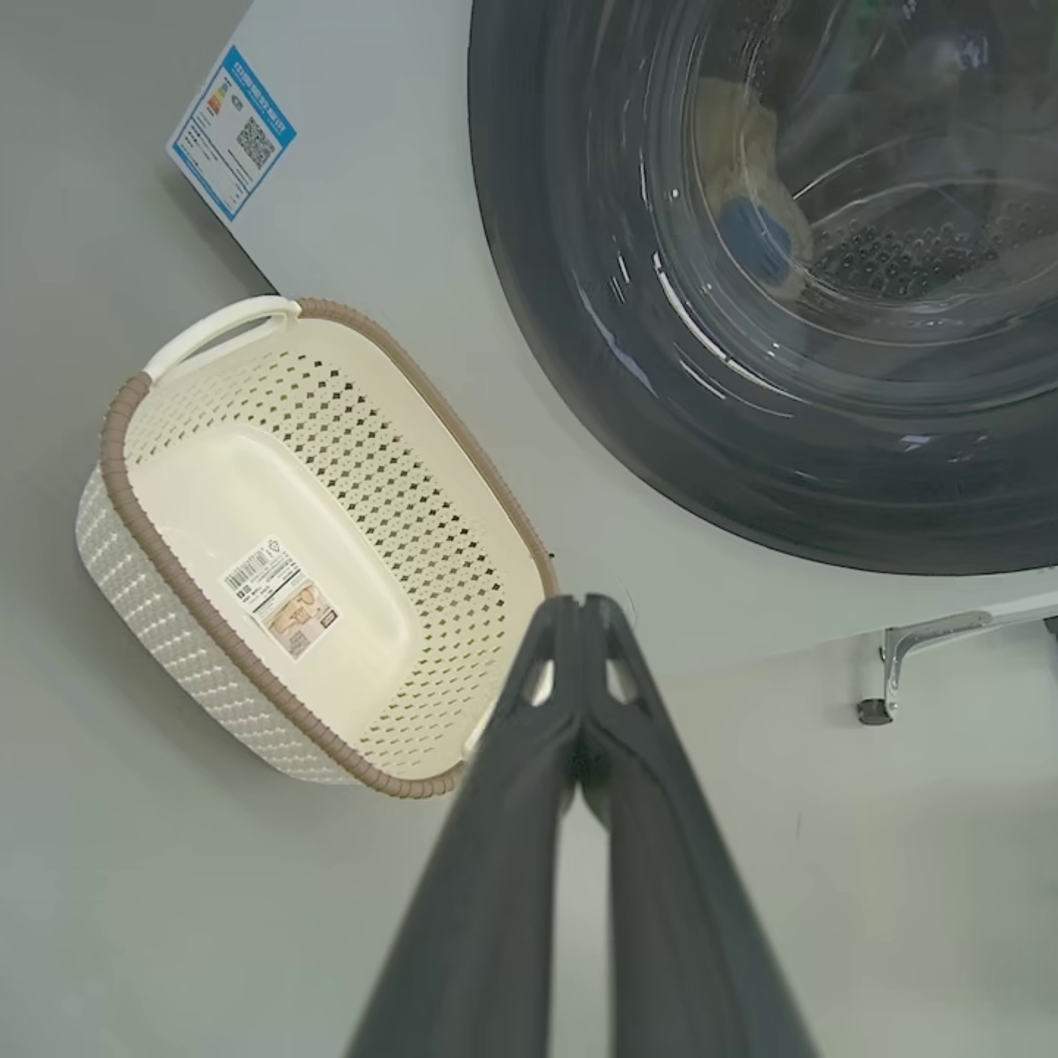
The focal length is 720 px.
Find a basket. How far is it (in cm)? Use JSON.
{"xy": [315, 556], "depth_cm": 55.3}
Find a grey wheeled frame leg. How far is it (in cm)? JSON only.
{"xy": [882, 707], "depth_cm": 124.4}
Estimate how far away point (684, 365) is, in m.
0.442
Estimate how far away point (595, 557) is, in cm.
58.7
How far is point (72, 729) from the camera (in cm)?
40.9
